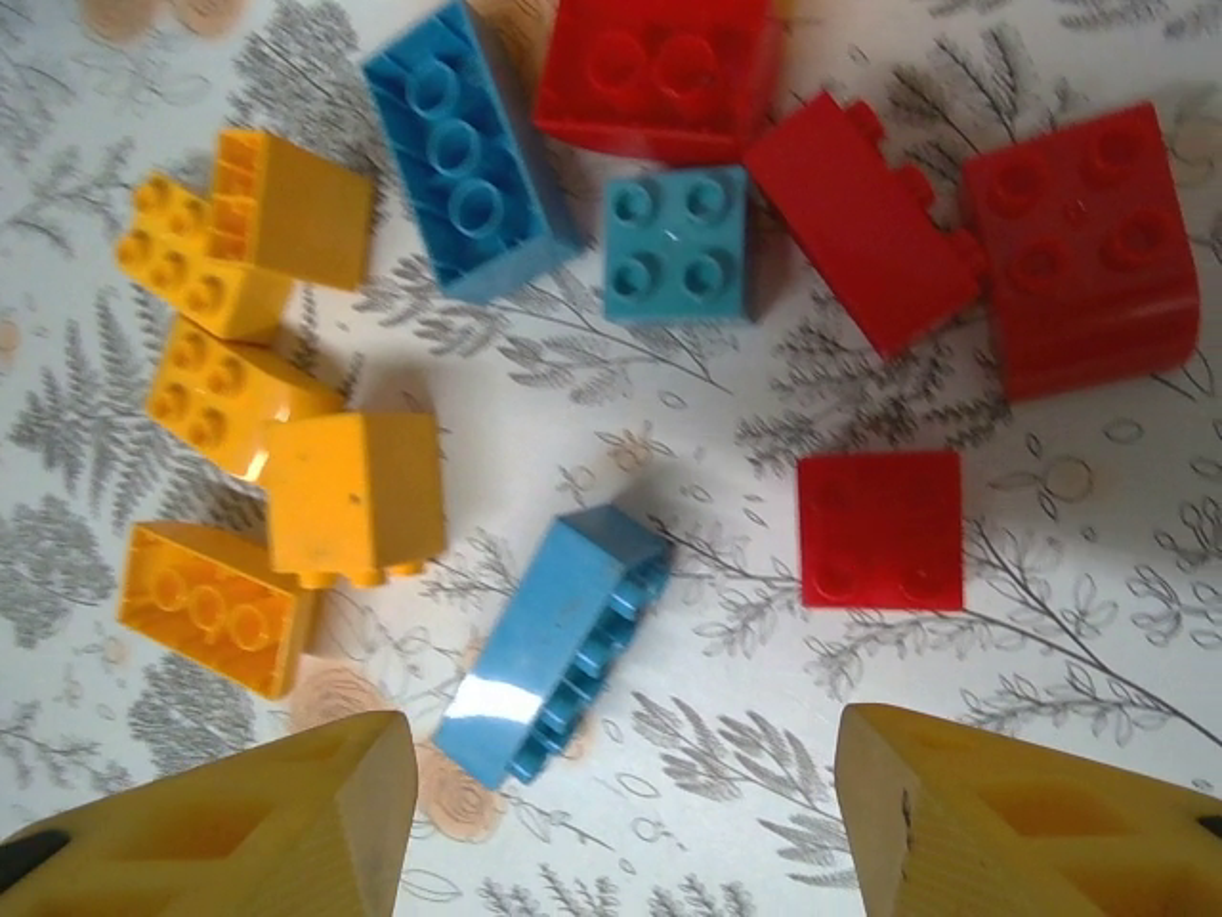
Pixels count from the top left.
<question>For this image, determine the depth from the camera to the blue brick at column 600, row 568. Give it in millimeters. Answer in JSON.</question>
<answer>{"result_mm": 156}</answer>
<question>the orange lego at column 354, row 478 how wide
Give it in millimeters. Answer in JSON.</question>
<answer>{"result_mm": 44}</answer>
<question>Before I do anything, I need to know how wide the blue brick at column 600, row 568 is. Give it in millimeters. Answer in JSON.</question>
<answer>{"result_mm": 26}</answer>
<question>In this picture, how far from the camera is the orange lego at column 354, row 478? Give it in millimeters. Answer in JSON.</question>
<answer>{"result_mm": 177}</answer>
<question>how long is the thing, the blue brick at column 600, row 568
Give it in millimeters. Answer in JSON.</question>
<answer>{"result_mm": 68}</answer>
